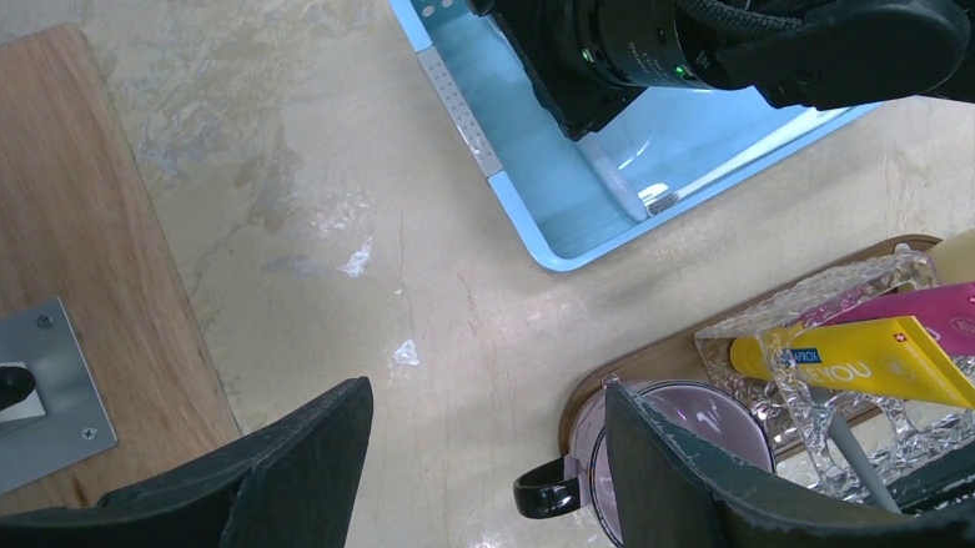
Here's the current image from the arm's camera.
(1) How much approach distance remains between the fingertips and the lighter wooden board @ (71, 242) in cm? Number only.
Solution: 17.5
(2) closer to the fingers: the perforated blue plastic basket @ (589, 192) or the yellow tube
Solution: yellow tube
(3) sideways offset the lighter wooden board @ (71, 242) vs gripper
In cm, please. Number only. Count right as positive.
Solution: -27.6
